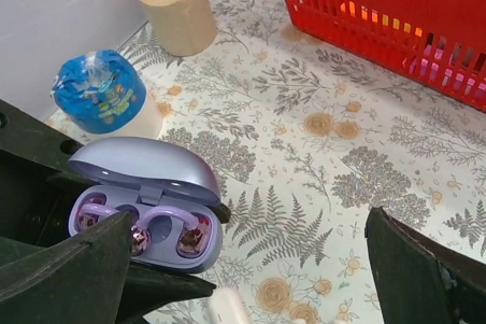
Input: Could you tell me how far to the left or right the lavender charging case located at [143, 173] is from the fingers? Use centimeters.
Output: left 3.9
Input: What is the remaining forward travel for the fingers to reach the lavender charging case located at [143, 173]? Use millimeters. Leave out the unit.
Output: 17
